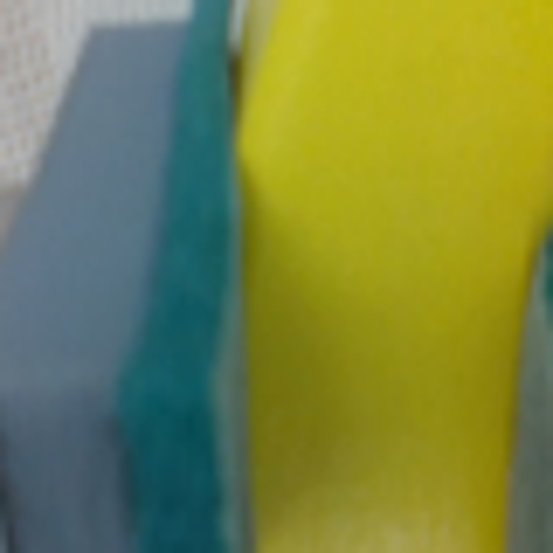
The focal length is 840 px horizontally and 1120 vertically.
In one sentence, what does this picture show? It is a blurry close-up of a smooth yellow object beside a teal strip and a grey block-like shape.
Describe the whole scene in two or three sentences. A large, smooth yellow shape fills the middle and right of this blurry close-up. To its left are a teal strip and a grey, block-like surface with angled faces. A pale, textured surface shows in the top left corner, and a bit more teal and grey appears at the right edge.
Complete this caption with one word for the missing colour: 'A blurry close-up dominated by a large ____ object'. Yellow
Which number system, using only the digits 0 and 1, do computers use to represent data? Binary
Find the distance between the point seen at x=411, y=238 and the camera. Measure in centimeters. 6.3 cm
